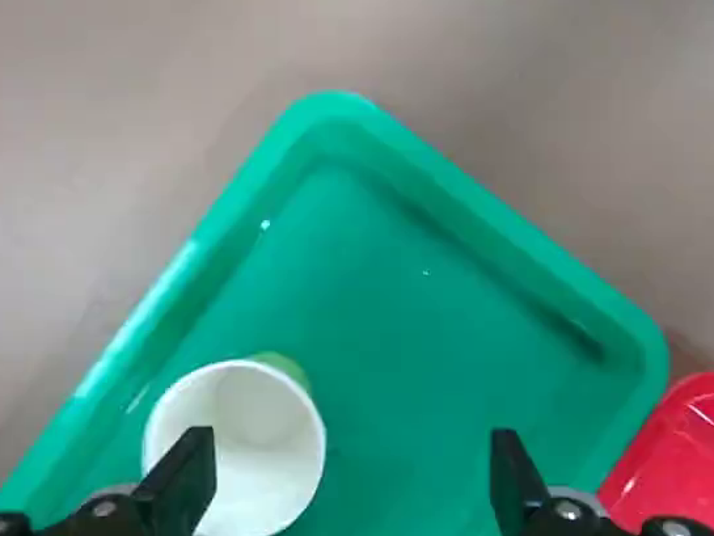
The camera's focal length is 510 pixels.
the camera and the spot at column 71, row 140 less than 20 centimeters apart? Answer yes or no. no
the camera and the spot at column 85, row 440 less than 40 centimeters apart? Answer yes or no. yes
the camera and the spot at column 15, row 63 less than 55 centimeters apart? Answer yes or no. yes
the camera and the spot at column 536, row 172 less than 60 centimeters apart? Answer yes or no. yes
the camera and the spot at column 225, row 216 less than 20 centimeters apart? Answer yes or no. no
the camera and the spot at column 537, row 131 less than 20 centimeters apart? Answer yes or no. no
